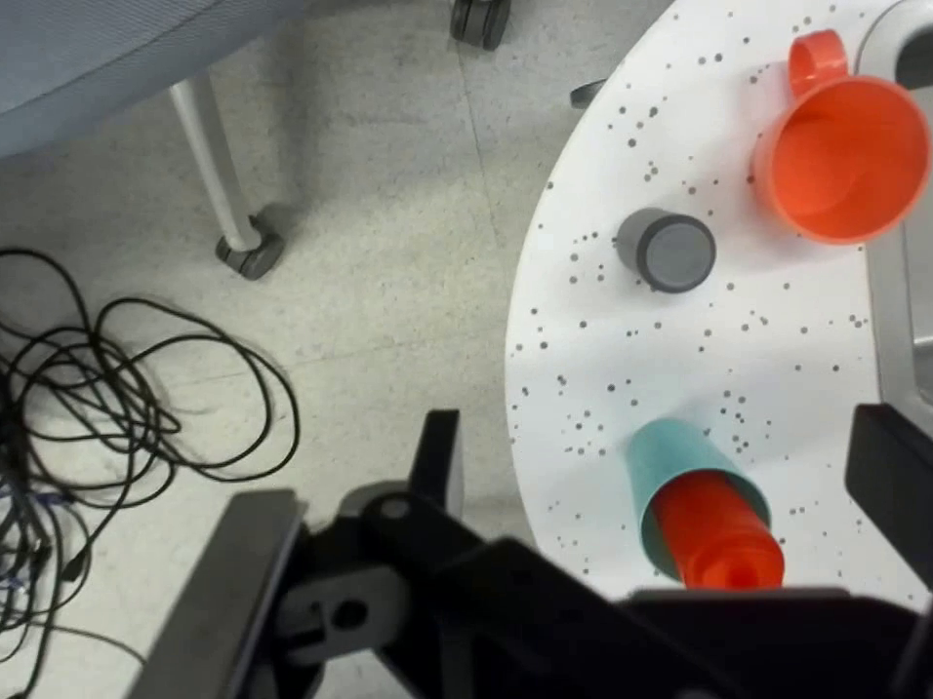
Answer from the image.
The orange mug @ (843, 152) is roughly 6.0 centimetres across.
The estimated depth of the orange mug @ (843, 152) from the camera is 27.9 centimetres.
